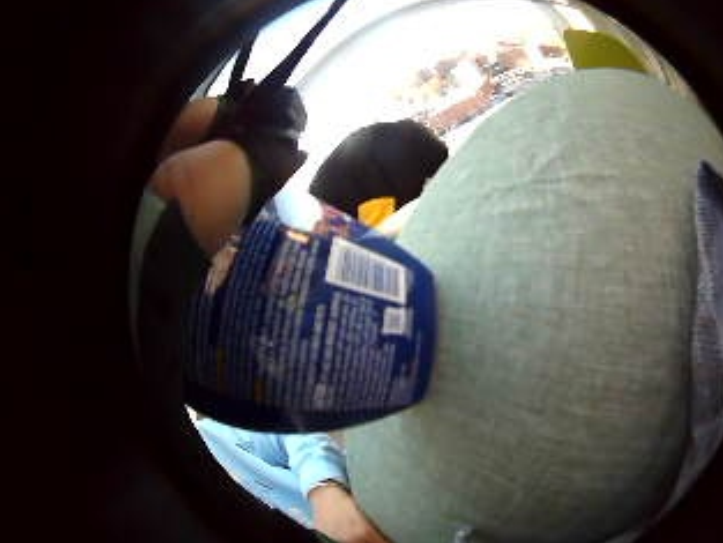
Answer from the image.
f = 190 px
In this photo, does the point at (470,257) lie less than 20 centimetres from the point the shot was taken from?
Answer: Yes.
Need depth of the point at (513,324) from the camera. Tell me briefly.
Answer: Approximately 4.9 centimetres.
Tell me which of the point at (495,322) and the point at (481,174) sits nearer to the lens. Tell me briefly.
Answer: The closer one is the point at (495,322).
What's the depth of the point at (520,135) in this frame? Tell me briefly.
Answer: Close to 6.4 centimetres.
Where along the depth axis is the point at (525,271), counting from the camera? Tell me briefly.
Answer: I'd say 5.0 centimetres.
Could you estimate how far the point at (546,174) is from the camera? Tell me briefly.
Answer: Its depth is about 4.7 centimetres.
